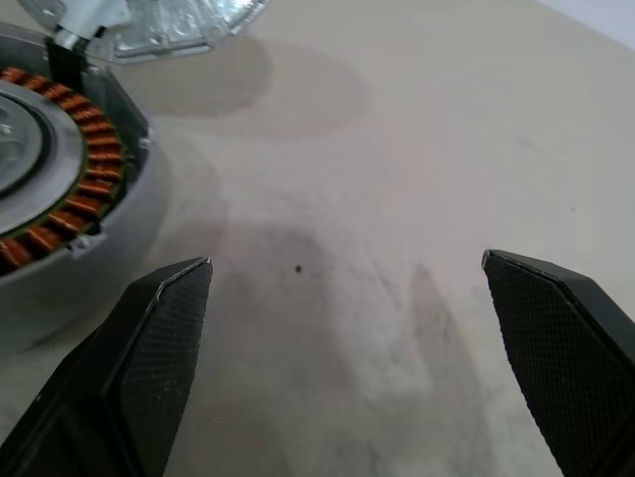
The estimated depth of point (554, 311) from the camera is 74 millimeters.
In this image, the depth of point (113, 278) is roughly 95 millimeters.
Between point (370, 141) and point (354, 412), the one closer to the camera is point (354, 412).
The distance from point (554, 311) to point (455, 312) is 57 millimeters.
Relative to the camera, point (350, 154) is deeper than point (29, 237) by 82 millimeters.
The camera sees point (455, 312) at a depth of 130 millimeters.
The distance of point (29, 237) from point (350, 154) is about 117 millimeters.
